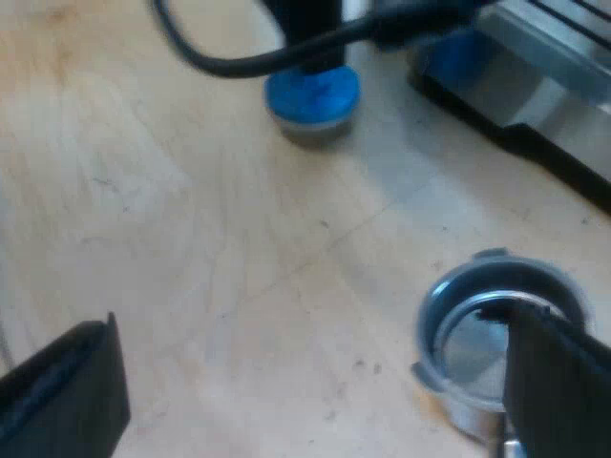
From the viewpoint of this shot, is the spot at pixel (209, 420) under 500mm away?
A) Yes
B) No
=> A)
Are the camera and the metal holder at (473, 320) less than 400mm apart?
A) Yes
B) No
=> A)
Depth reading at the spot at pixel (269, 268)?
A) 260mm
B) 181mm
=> A)
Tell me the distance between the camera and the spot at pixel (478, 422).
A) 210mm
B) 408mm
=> A)
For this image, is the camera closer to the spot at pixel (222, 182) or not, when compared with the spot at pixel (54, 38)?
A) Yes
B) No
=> A)
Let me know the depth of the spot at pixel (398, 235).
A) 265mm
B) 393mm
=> A)
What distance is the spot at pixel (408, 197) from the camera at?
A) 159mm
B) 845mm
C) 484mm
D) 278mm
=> D)
